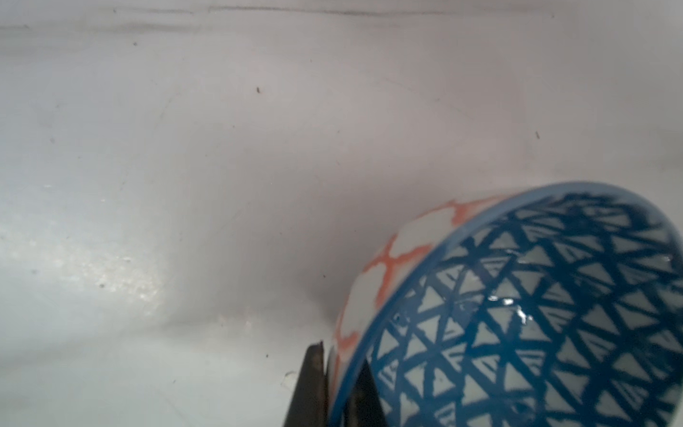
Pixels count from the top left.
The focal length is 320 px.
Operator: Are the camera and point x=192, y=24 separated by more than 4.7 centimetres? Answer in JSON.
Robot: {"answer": true}
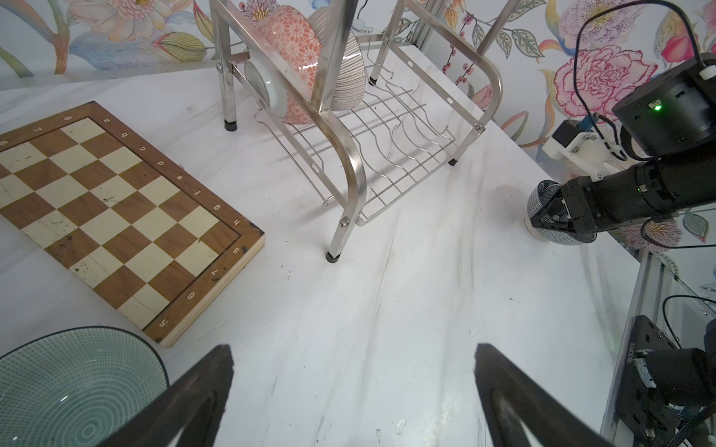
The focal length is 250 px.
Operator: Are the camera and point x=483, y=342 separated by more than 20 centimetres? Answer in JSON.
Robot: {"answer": true}
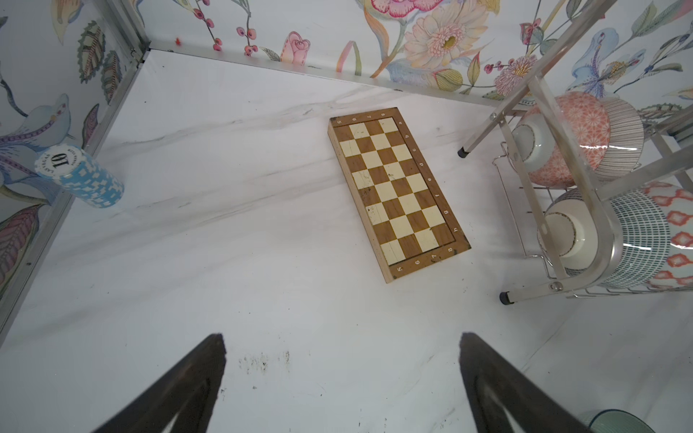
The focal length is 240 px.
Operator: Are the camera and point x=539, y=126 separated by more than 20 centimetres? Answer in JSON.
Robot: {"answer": true}
